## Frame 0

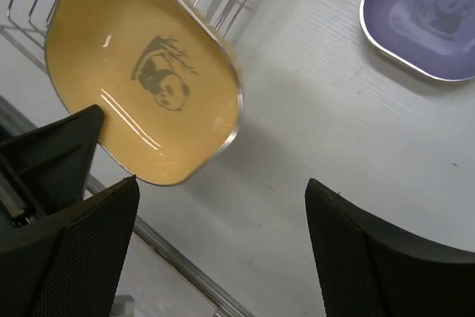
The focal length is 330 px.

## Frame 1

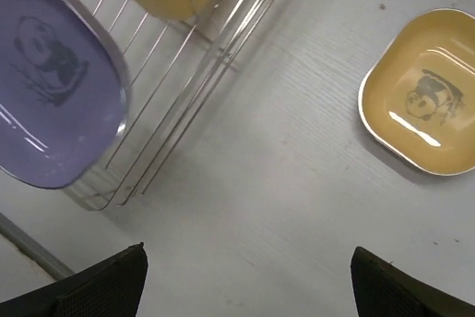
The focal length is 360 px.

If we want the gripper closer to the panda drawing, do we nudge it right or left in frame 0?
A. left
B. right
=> A
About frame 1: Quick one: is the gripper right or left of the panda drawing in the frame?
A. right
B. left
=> B
